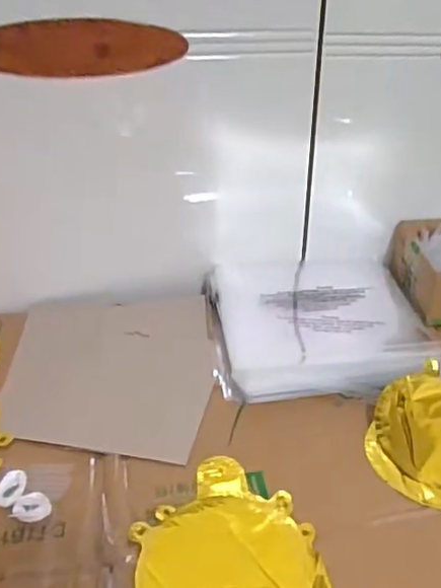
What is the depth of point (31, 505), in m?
0.454
